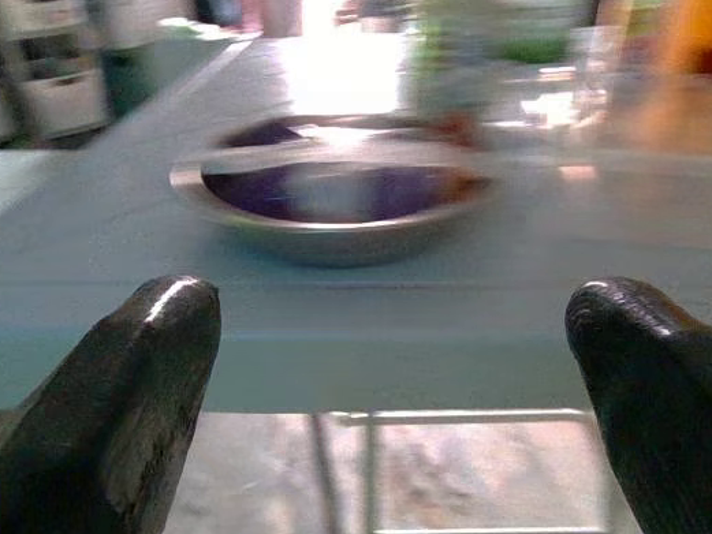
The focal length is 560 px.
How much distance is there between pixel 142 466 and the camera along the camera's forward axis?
0.221 feet

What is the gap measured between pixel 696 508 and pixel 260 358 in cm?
15.4

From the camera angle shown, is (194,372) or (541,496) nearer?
(194,372)

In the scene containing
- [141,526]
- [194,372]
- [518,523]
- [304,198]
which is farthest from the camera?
[518,523]

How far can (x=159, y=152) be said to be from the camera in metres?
0.393

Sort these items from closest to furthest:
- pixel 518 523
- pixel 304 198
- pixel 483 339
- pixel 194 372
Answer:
pixel 194 372 < pixel 483 339 < pixel 304 198 < pixel 518 523

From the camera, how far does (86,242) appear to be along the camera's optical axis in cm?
27.0

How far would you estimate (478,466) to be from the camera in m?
0.986

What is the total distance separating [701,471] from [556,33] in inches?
13.67

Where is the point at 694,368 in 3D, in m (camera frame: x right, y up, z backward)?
(0.042, -0.013, -0.069)

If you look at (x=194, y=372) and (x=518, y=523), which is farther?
(x=518, y=523)

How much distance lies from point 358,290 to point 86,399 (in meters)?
0.170

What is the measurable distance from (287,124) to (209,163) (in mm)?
61

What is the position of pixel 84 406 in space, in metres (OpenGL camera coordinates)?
(-0.030, -0.015, -0.060)

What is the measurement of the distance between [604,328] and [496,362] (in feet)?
0.370

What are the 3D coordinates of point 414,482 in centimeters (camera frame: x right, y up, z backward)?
(10.3, -37.8, -96.1)

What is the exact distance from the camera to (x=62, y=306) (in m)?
0.220

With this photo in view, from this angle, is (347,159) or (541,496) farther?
(541,496)

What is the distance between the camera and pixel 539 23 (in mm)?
344

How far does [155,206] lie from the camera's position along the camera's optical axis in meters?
0.307

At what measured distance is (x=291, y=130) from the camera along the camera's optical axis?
31.1 centimetres

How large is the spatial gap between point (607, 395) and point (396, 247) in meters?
0.150

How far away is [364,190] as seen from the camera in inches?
9.81
